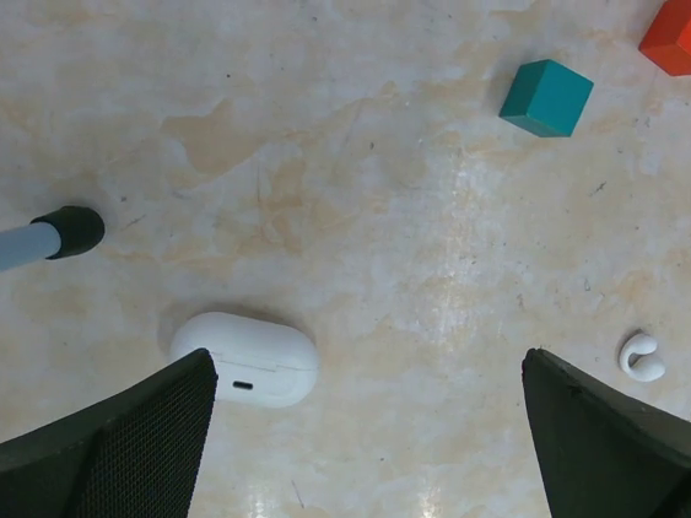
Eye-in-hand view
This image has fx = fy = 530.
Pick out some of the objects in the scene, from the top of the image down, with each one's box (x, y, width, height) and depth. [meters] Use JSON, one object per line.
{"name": "teal cube", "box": [500, 60, 94, 77], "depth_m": 0.225}
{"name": "white earbud", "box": [619, 333, 46, 49], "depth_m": 0.305}

